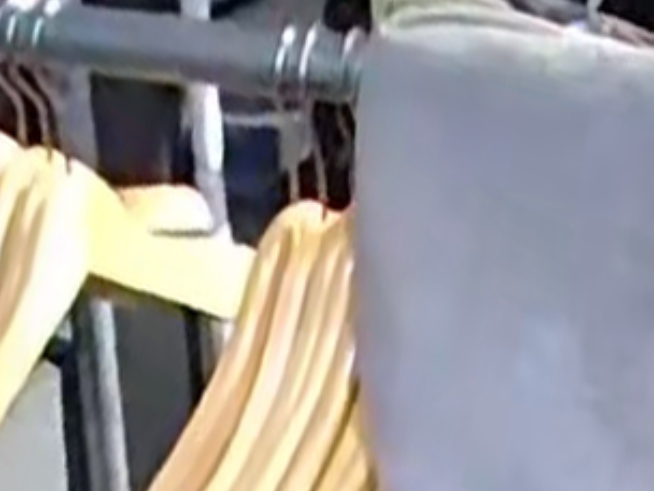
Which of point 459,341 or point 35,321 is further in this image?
point 35,321

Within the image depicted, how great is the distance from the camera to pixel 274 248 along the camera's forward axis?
0.746 metres

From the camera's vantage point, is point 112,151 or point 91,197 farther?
point 112,151

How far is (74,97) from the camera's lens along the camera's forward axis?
1102 mm

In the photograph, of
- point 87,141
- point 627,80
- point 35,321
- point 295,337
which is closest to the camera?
point 627,80

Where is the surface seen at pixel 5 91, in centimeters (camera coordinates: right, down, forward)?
(-15.5, -7.4, 81.1)

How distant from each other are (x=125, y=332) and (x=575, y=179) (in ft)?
1.827

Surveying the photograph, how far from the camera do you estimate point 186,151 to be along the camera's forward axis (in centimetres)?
128.8

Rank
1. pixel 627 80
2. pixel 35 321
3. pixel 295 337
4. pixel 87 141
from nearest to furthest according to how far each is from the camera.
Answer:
1. pixel 627 80
2. pixel 295 337
3. pixel 35 321
4. pixel 87 141

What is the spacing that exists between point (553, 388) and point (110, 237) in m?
0.277

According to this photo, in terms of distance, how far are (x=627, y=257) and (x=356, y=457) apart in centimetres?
13.5

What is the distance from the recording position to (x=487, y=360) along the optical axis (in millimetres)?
669

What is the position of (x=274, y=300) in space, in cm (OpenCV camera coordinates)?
(-2.4, 2.5, 75.6)

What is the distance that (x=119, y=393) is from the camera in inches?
46.46

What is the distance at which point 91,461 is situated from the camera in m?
1.214

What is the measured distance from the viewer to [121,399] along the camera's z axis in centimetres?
118.3

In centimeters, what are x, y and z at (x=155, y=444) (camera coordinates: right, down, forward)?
(-12.3, 14.3, 120.8)

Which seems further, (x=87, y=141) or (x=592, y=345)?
(x=87, y=141)

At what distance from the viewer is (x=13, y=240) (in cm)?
80.8

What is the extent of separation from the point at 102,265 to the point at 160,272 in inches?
1.90

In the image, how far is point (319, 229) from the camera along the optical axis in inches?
29.63

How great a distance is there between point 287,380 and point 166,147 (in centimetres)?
50.1

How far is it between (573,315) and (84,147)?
0.554 m
